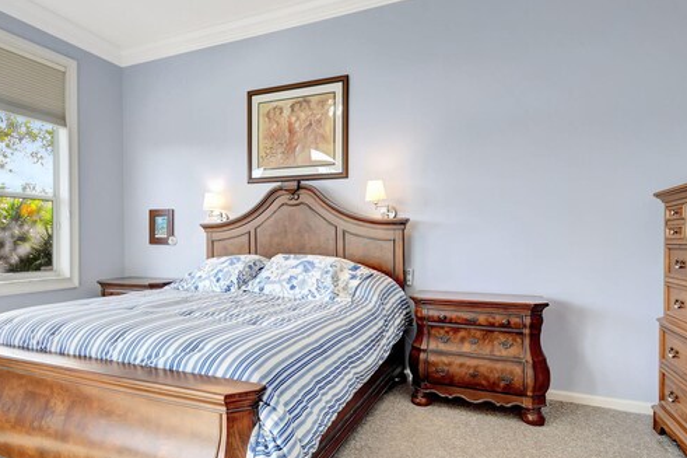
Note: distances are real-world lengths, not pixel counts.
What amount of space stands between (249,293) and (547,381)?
1.99 meters

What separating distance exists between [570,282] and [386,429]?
1.59m

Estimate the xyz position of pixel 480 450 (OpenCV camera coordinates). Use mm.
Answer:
(701, 1140, 2140)

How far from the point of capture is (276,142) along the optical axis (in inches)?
144

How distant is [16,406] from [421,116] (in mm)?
2996

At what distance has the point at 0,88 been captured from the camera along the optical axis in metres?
3.22

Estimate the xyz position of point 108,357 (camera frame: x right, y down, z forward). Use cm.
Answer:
(-95, 52, 159)

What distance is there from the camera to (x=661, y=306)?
8.79 feet

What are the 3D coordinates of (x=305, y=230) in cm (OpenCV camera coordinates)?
(-33, 1, 347)

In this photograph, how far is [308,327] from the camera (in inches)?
76.0

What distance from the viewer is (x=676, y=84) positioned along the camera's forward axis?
8.74 feet

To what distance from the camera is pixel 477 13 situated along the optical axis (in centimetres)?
307

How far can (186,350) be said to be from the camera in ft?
4.97

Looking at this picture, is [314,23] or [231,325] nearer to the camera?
[231,325]

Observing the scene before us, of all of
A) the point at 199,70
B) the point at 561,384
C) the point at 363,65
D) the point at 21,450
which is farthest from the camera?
the point at 199,70

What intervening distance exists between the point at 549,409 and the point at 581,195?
142cm

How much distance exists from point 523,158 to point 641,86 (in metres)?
0.80

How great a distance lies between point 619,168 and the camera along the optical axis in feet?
9.05

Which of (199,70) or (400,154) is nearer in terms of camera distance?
(400,154)

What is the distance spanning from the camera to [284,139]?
363 cm

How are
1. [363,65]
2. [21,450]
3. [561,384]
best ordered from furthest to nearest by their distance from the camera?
[363,65]
[561,384]
[21,450]

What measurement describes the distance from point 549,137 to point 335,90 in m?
1.68
